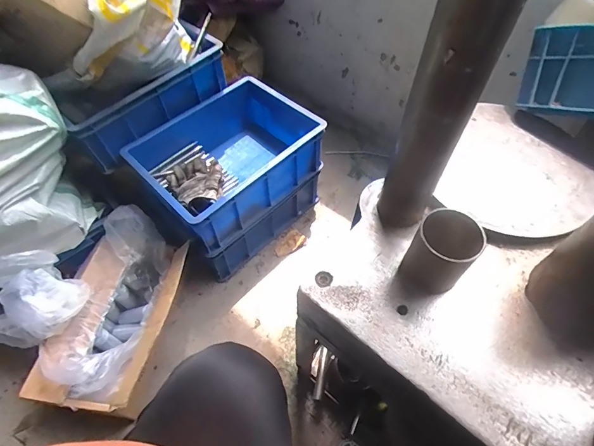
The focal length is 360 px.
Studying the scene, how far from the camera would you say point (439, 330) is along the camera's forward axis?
42.1cm

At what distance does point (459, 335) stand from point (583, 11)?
0.580 m

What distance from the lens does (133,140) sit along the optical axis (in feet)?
2.747

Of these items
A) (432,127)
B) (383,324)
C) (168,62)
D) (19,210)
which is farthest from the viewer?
(168,62)

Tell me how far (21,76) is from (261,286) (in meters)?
0.671

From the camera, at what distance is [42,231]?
760mm

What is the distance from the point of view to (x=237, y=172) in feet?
3.219

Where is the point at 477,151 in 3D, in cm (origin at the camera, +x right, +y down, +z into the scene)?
(27.1, -10.8, 53.8)

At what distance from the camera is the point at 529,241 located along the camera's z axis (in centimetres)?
48.1

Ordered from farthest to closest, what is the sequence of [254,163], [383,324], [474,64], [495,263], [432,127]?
1. [254,163]
2. [495,263]
3. [383,324]
4. [432,127]
5. [474,64]

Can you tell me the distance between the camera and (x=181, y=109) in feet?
2.931

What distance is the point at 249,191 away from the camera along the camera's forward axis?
78.8 centimetres

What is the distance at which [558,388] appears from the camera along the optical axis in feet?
1.252

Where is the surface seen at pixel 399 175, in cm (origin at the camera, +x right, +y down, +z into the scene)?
(12.5, -5.8, 44.0)

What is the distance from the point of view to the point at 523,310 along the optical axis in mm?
434

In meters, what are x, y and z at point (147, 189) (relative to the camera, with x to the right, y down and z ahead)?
(-0.425, -0.096, 1.018)

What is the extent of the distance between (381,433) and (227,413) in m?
0.509

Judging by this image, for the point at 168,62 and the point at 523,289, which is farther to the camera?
the point at 168,62

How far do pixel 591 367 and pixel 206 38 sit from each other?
3.120 feet

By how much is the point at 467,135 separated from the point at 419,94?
24.9 cm

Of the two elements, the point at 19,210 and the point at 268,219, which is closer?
the point at 19,210

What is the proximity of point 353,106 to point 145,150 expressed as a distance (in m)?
0.722

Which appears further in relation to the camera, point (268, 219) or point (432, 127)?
point (268, 219)
